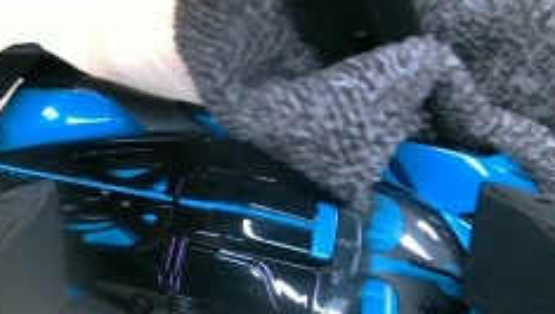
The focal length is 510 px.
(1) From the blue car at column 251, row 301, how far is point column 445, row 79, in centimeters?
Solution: Measured point to point, the blue car at column 251, row 301 and point column 445, row 79 are 6.0 cm apart.
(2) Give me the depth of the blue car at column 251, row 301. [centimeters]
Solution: Along the camera's viewing axis, the blue car at column 251, row 301 is 9.3 cm out.
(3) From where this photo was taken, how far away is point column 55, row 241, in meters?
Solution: The depth of point column 55, row 241 is 0.079 m.
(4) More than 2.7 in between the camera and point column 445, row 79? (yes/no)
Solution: yes
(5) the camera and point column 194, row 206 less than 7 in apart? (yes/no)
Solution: yes
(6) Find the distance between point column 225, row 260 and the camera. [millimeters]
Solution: Seen from the camera, point column 225, row 260 lies at a depth of 94 mm.
